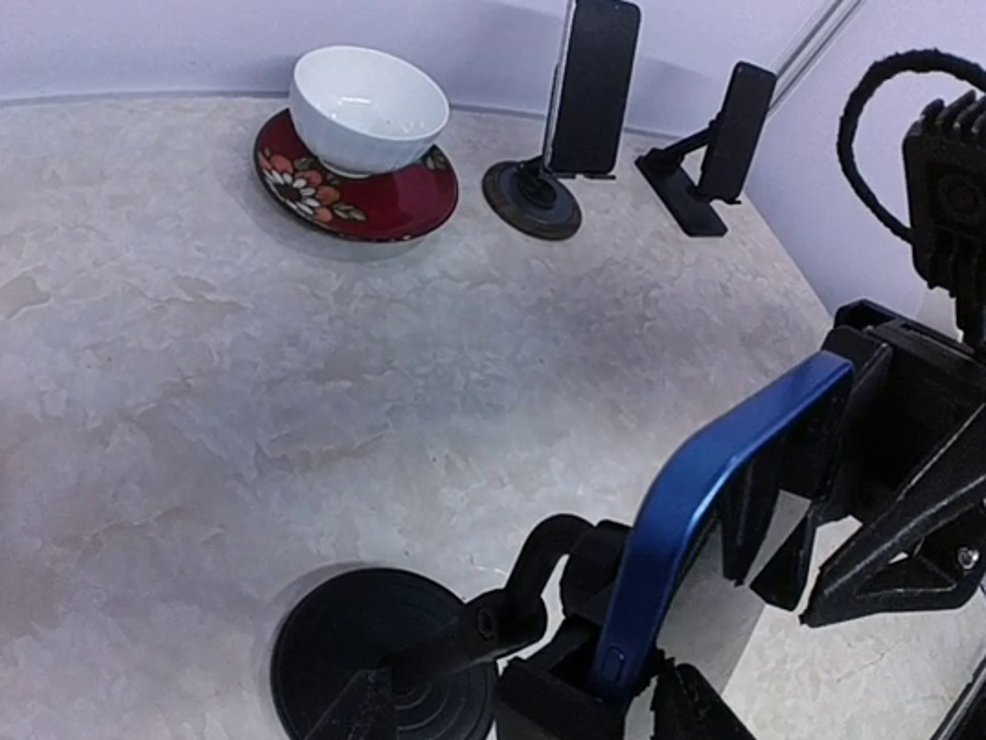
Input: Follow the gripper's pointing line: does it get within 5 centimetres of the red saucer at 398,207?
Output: No
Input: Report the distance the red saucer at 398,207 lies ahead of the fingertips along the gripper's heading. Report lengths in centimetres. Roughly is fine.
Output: 41
